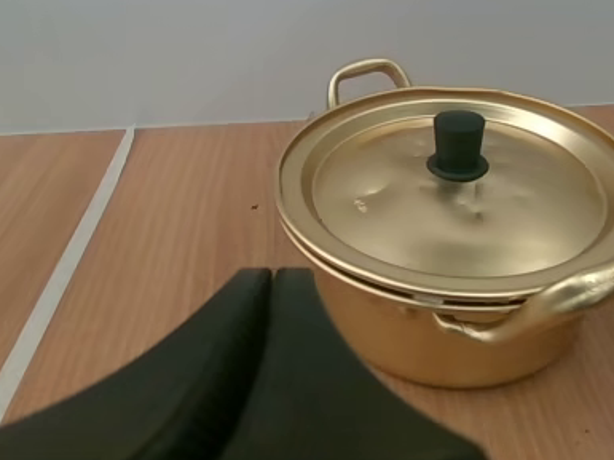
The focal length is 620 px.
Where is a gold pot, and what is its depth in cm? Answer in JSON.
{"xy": [463, 221], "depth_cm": 25.5}
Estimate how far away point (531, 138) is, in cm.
32.1
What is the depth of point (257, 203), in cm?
40.0
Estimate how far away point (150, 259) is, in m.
0.355
